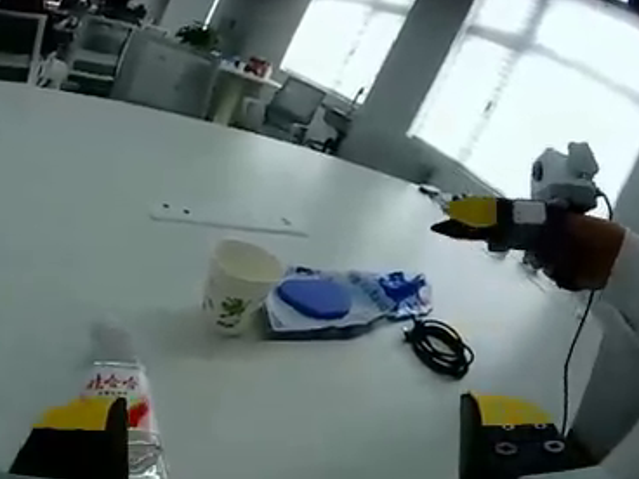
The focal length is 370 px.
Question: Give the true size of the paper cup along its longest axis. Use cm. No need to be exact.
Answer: 9 centimetres, roughly.

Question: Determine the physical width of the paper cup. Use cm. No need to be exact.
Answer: Probably around 6 centimetres.

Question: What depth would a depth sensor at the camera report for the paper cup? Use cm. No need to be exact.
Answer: The depth is 33 centimetres.

